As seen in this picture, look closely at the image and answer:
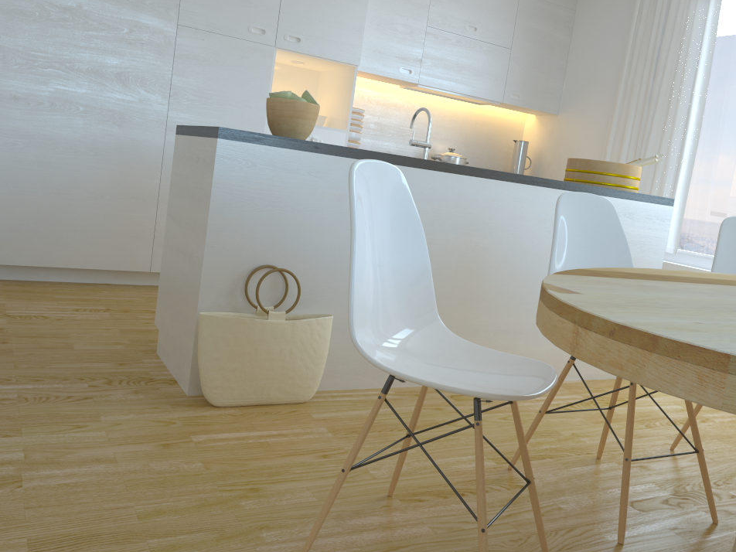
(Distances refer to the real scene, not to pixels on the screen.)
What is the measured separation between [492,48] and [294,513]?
14.1 feet

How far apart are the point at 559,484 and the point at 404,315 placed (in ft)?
2.82

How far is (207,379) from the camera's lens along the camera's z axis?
2332mm

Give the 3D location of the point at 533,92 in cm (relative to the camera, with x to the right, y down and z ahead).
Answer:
(134, -148, 546)

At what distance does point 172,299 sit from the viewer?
270 cm

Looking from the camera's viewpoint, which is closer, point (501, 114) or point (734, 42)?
point (734, 42)

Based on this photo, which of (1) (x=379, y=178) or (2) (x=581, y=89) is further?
(2) (x=581, y=89)

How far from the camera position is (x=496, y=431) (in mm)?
2539

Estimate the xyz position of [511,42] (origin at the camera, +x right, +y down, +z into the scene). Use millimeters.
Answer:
(1118, -1822, 5249)

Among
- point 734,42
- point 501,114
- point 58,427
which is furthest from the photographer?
point 501,114

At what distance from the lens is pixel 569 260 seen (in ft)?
7.16

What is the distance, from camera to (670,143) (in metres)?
4.57

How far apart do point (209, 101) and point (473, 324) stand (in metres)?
2.14

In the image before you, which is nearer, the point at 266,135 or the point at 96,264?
the point at 266,135

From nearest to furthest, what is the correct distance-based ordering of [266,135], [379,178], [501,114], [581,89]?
[379,178] < [266,135] < [581,89] < [501,114]

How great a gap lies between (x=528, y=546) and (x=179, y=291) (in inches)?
60.6

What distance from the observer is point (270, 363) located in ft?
7.89

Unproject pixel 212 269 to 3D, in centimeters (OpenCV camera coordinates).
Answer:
(-54, -2, 239)

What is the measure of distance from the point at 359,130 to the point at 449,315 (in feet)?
7.75

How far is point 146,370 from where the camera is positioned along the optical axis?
8.66ft

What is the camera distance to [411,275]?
1745 millimetres

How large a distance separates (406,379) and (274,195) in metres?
1.22

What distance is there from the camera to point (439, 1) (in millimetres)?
4873
